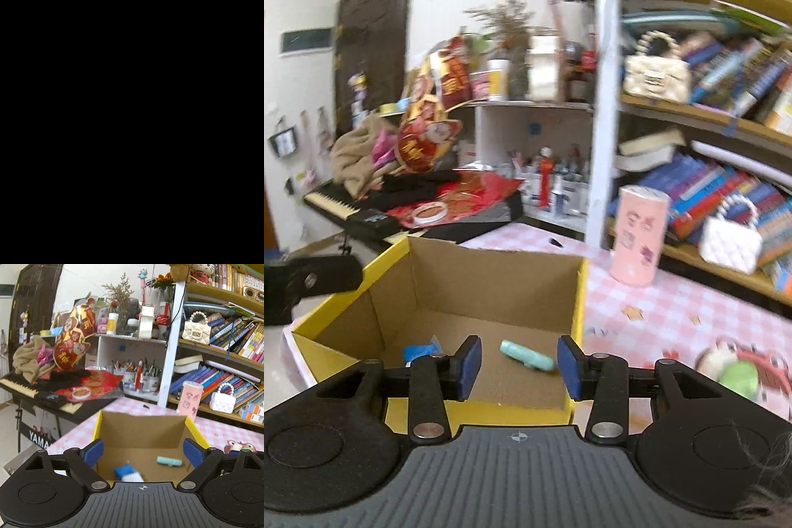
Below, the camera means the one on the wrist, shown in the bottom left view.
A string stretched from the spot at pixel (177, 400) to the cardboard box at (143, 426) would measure 377 millimetres.
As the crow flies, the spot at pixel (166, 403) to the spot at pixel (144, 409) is 126 millimetres.
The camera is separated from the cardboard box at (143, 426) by 391 millimetres.
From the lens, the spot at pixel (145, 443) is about 414 millimetres away.
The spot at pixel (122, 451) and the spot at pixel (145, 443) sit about 69 millimetres from each other.
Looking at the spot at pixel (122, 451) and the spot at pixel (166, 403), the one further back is the spot at pixel (166, 403).
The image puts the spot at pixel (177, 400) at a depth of 710 millimetres.
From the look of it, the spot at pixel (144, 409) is 673 millimetres from the camera.
